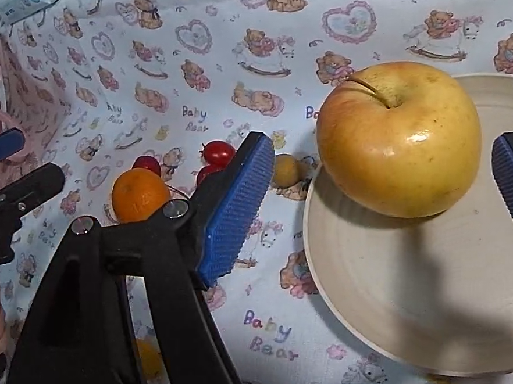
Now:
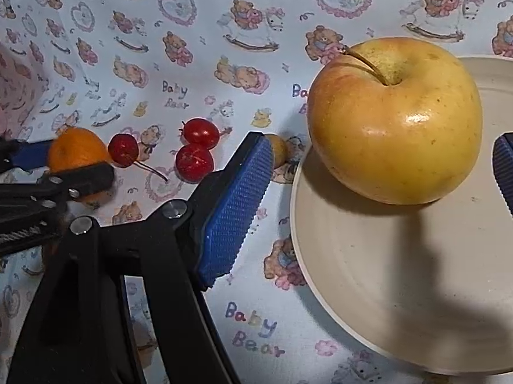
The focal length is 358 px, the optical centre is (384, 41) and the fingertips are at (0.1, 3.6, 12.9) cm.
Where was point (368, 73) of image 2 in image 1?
[371, 97]
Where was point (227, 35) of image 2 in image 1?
[242, 62]
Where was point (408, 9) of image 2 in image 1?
[411, 32]
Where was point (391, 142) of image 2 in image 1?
[392, 161]
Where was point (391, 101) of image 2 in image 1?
[391, 123]
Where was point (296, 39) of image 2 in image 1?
[307, 65]
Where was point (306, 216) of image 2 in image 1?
[318, 230]
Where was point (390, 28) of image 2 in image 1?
[395, 51]
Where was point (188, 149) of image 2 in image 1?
[208, 170]
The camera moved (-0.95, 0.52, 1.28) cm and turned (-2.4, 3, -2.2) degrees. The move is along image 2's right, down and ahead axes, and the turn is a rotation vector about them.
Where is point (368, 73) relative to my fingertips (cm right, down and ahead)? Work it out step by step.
In image 1: (371, 97)
Lens distortion: small
With the camera's turn undone = (371, 97) rotated by (2.4, -3, 2.2) degrees = (350, 81)
Parallax in x = 350 - 368 = -18 px
Pixels from centre = 350 - 384 = -34 px
Depth = (focal length * move right - pixels from centre * move ahead) / parallax = (358 * (-0.95) - (-34) * 1.28) / (-18) = (-340.1 - (-43.52)) / (-18) = -296.58 / (-18) = 16.5 cm
Right of the camera = (x - centre x) * depth / focal length = (368 - 384) * 16.5 / 358 = -0.7 cm
Down from the camera = (y - centre y) * depth / focal length = (73 - 41) * 16.5 / 358 = 1.5 cm
Offset = (right, down, depth) - fingertips = (-0.7, 1.5, 16.5) - (0.1, 3.6, 12.9) = (-0.8, -2.1, 3.6) cm
Between the fingers? no
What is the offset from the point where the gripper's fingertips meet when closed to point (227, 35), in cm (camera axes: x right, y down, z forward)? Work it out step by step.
In image 1: (242, 62)
Lens distortion: too large to triangulate
Depth by eye ≈ 24.7 cm
Right of the camera ≈ -11.6 cm
Down from the camera ≈ -0.5 cm
Offset = (right, down, depth) - fingertips = (-11.6, -0.5, 24.7) - (0.1, 3.6, 12.9) = (-11.7, -4.1, 11.8) cm
Between the fingers? no
